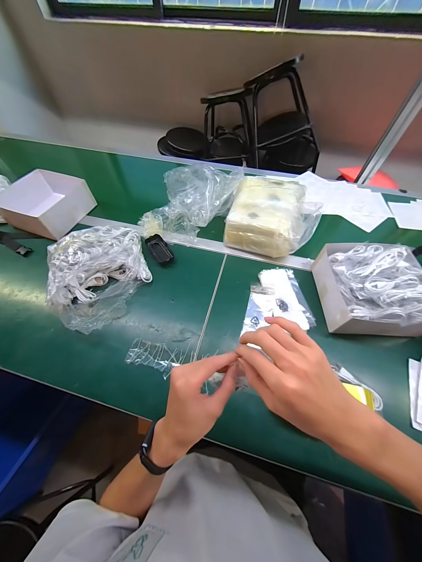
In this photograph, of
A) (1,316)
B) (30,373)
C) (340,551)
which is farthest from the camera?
(340,551)

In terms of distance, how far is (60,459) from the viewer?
3.405 ft

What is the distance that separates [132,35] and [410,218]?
2432mm

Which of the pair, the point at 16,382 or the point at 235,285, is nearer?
the point at 235,285

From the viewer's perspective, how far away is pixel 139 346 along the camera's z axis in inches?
18.63

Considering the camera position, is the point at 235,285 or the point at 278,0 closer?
the point at 235,285

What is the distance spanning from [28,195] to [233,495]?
1002 mm

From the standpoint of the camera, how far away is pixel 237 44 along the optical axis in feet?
5.925

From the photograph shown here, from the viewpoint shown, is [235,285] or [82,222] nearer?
[235,285]

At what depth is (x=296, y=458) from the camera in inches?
15.41

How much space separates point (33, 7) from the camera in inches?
50.19

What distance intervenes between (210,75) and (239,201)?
89.61 inches

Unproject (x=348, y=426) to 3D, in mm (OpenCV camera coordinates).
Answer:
(134, 142, 200)

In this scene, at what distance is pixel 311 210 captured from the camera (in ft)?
1.733

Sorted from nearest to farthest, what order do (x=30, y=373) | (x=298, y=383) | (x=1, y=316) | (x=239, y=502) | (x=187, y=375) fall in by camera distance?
(x=298, y=383) < (x=187, y=375) < (x=239, y=502) < (x=30, y=373) < (x=1, y=316)

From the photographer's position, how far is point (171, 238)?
25.04 inches

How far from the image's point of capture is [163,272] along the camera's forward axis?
58.9cm

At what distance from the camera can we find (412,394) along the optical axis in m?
0.419

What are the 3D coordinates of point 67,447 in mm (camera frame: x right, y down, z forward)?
(-746, 865, 1067)

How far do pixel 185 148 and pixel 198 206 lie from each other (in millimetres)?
1170

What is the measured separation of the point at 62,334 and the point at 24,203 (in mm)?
531

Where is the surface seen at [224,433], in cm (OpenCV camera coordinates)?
(2.7, 29.7, 39.9)

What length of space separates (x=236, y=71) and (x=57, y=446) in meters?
3.149
